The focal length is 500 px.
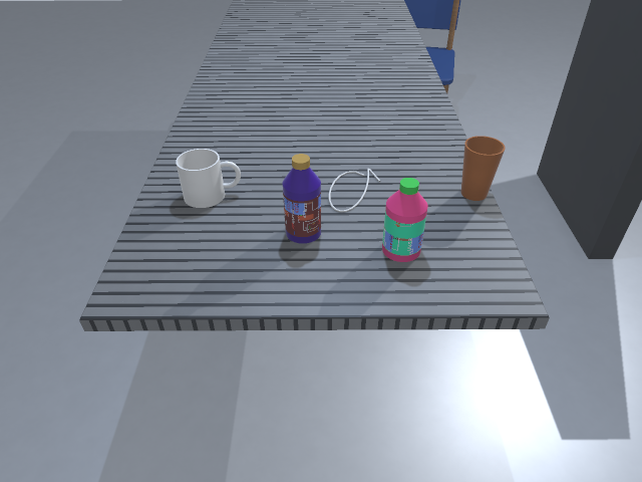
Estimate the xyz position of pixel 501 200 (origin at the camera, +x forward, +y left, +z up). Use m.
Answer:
(2.351, -0.839, 0.189)

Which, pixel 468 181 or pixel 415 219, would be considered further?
pixel 468 181

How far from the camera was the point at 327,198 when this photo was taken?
101.4 centimetres

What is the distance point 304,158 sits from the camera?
0.832 metres

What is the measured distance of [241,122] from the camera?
1.271m

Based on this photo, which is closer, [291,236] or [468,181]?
[291,236]

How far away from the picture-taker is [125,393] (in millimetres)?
1575

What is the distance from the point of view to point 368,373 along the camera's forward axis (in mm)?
1626

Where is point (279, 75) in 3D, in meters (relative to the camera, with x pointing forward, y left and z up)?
(1.497, 0.124, 0.490)

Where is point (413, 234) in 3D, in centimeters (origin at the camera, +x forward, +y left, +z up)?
(83.0, -15.3, 1.1)

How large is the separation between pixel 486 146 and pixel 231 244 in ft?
1.729

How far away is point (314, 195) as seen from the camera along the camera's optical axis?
2.788 ft

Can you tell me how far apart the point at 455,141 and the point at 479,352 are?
81.3cm

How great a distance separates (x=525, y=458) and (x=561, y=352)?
0.428 metres

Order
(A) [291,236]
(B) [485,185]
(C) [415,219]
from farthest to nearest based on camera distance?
(B) [485,185] → (A) [291,236] → (C) [415,219]

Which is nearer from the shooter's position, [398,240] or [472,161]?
[398,240]

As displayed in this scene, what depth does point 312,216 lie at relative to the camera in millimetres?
874

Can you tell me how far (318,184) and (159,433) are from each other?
1.015m

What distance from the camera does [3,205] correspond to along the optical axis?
2.347m

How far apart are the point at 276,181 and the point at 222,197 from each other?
0.123 m

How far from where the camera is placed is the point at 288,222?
891 mm

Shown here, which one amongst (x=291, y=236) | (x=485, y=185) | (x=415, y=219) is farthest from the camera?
(x=485, y=185)

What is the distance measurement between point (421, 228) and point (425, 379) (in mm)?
916
